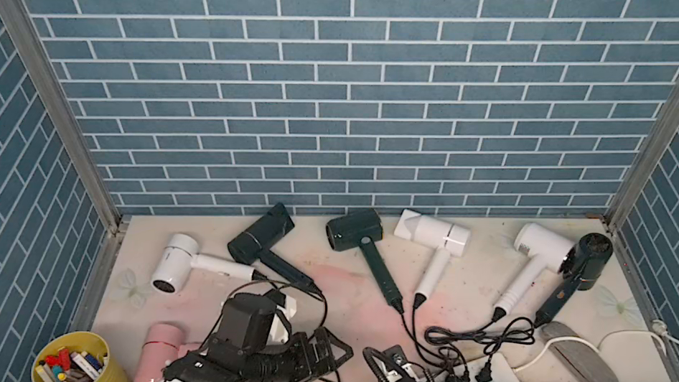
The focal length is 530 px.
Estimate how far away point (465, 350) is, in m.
1.017
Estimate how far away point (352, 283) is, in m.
1.113
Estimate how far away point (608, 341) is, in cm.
102.7
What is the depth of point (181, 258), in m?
1.091
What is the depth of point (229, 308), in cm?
64.7
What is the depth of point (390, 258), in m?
1.156
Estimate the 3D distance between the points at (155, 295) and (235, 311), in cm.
51.0
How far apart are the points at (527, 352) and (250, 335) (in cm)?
58.9
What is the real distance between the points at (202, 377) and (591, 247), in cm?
80.5
